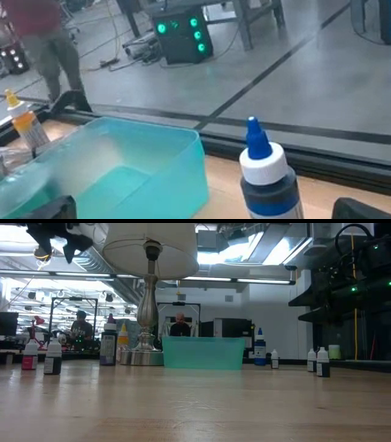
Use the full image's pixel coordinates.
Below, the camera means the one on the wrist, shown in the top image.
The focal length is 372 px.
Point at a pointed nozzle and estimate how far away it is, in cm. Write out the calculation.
Position in the image: (259, 143)
Edge pixels: (256, 120), (261, 157)
Apparent span = sqrt((261 - 256)**2 + (157 - 120)**2) = 37 px
Physical span ~ 2.3 cm
Depth = focal length * physical span / apparent span = 372 * 2.3 / 37 = 23.1 cm
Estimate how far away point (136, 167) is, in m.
0.46
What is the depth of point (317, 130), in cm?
193.9
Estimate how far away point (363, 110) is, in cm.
196.1
